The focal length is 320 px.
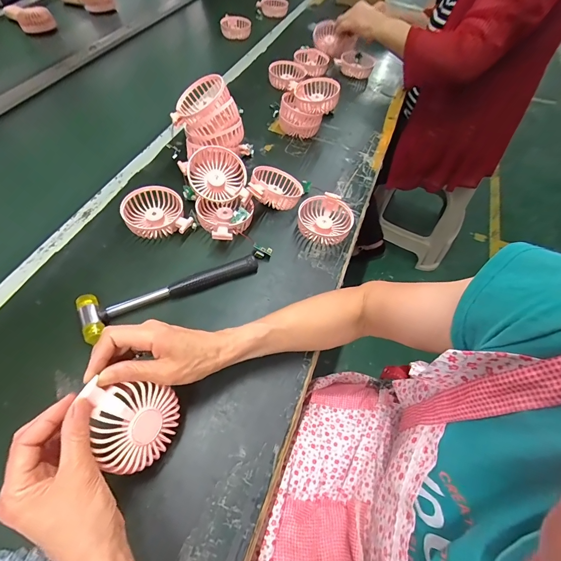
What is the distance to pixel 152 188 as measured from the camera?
51.7cm

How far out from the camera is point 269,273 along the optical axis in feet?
1.608

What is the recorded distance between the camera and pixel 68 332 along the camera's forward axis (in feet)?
1.348

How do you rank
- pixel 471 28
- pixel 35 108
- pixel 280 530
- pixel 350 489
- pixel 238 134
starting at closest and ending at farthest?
pixel 280 530 → pixel 350 489 → pixel 238 134 → pixel 471 28 → pixel 35 108

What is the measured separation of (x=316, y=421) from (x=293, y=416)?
82 mm

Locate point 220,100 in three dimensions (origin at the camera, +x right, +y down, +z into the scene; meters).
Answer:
(-0.095, -0.286, 0.514)

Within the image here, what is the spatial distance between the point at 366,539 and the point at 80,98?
4.283ft

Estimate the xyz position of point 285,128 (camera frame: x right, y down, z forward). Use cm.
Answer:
(1.1, -31.7, 67.8)

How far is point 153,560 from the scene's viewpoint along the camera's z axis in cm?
29.9

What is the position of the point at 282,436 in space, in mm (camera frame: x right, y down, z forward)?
(3, 178, 369)

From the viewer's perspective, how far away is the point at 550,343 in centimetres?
19.3

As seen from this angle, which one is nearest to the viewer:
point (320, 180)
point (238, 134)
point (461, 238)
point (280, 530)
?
point (280, 530)

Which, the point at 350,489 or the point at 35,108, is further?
the point at 35,108

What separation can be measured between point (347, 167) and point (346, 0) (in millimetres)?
949

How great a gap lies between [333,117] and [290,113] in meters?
0.145

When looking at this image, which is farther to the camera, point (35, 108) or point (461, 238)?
point (461, 238)

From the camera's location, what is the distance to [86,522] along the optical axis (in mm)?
236

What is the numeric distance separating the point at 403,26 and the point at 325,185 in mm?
561

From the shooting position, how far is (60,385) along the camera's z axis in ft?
1.233

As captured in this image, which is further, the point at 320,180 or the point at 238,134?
the point at 320,180

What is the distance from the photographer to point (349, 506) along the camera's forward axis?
40.9 centimetres

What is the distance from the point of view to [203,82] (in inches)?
21.29

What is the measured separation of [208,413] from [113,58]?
3.936 ft
